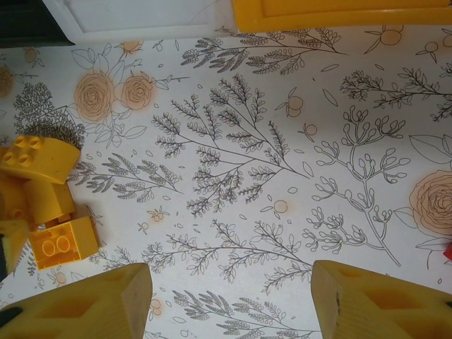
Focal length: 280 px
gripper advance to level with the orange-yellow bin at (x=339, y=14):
0.09 m
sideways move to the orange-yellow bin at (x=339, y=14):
0.06 m to the right
